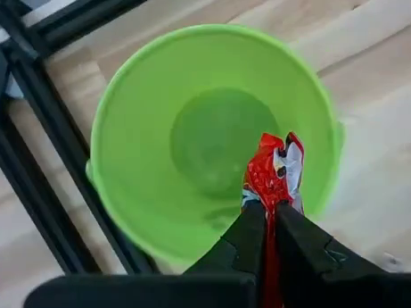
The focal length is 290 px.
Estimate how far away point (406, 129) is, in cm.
28.4
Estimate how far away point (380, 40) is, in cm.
27.5
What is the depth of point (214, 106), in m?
0.276
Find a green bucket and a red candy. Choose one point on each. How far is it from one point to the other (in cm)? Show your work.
Green bucket: at (133, 106), depth ≈ 19.2 cm
Red candy: at (272, 174), depth ≈ 11.5 cm
Difference across the image ≈ 9.4 cm
Depth difference = 19.2 − 11.5 = 7.7 cm
Distance = √(difference across the image² + depth difference²) = √(9.4² + 7.7²) = 12.2 cm
